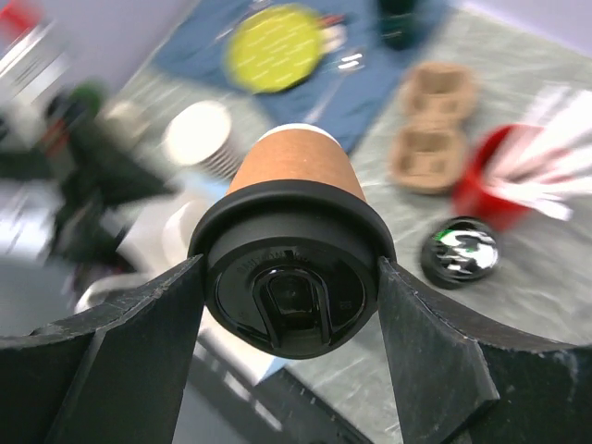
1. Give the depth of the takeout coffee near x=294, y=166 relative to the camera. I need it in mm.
156
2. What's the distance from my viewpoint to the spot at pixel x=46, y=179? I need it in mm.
303
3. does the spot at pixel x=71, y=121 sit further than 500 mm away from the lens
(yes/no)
no
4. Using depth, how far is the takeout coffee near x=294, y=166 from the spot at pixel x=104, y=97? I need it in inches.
26.0
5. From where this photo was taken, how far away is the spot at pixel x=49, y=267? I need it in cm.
71.1
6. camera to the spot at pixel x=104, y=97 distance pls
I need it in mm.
669
